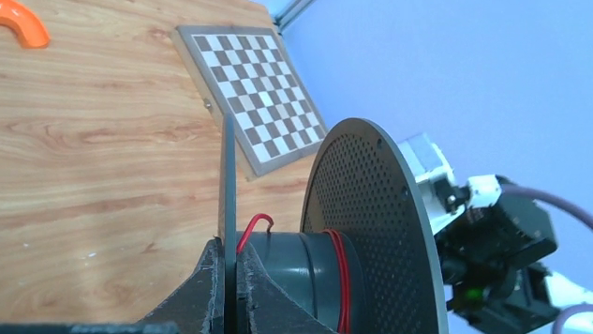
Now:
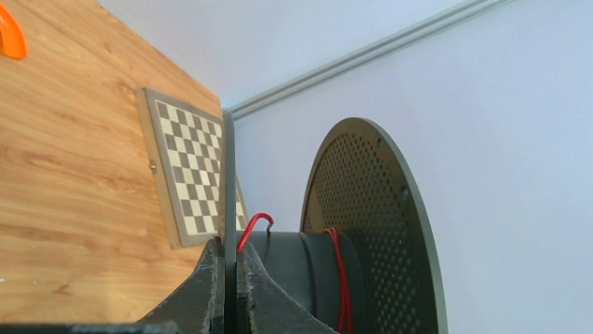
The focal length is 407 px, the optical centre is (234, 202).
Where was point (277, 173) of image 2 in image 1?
[347, 66]
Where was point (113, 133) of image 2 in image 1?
[159, 85]
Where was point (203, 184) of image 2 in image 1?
[266, 106]
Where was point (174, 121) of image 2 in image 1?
[218, 50]
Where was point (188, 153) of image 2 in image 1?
[242, 79]
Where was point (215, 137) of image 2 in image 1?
[269, 51]
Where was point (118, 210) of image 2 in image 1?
[184, 160]
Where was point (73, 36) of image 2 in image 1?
[90, 0]
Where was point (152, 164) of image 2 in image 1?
[206, 103]
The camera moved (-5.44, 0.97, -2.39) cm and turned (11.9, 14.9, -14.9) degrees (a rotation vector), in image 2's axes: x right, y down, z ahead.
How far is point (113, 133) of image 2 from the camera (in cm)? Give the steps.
Same point in image 1: (159, 85)
Lens distortion: small
Corrected for the turn = (159, 85) rotated by (-11.9, -14.9, 14.9) degrees = (72, 137)
Disparity in x = 72 - 113 = -41 px
Pixels from centre = 72 - 234 = -162 px
Depth = (focal length × move right - pixels from centre × move ahead) / disparity = (407 × (-5.44) - (-162) × (-2.39)) / (-41) = (-2214.08 - 387.18) / (-41) = -2601.26 / (-41) = 63.4 cm
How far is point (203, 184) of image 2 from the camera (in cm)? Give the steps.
Same point in image 1: (266, 106)
Lens distortion: small
Corrected for the turn = (266, 106) rotated by (-11.9, -14.9, 14.9) degrees = (173, 189)
Disparity in x = 173 - 203 = -30 px
Pixels from centre = 173 - 234 = -61 px
Depth = (focal length × move right - pixels from centre × move ahead) / disparity = (407 × (-5.44) - (-61) × (-2.39)) / (-30) = (-2214.08 - 145.79) / (-30) = -2359.87 / (-30) = 78.7 cm
